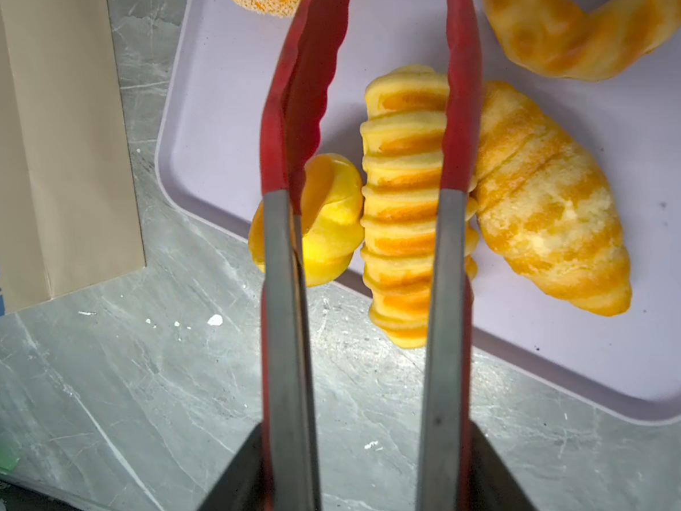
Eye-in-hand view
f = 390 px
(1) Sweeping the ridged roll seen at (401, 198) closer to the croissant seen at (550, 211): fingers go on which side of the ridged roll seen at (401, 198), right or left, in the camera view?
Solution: Left.
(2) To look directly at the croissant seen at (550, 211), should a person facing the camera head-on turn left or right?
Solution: Left.
